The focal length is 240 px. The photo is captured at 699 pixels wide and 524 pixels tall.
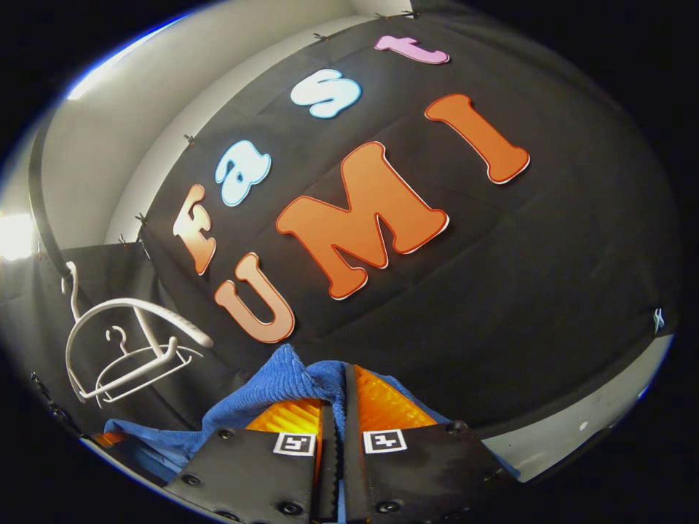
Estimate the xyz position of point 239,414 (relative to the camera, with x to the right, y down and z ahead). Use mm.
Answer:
(-57, 91, 88)

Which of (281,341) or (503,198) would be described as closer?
(503,198)

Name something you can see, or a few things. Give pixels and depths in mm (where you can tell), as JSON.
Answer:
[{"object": "rail", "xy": [42, 218]}, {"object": "blue garment", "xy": [275, 382], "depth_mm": 97}, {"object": "white hangers", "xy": [122, 349]}]

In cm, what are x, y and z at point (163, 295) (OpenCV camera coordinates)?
(-86.5, 17.1, 83.0)

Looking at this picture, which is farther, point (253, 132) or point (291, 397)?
point (253, 132)

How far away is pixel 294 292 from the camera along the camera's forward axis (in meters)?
0.66

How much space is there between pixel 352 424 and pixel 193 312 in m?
0.98

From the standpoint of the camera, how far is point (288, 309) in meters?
0.67

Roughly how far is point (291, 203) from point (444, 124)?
0.51m

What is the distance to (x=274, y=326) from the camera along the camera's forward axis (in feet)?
2.28

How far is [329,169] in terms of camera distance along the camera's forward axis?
59.5 centimetres

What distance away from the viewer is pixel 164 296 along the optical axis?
0.83m

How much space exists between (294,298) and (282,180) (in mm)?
397

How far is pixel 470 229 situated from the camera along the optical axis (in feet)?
1.73

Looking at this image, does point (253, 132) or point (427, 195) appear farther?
point (253, 132)

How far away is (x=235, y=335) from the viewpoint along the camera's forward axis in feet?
2.47

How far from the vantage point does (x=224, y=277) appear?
0.72 meters

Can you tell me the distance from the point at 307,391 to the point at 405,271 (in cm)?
51.9
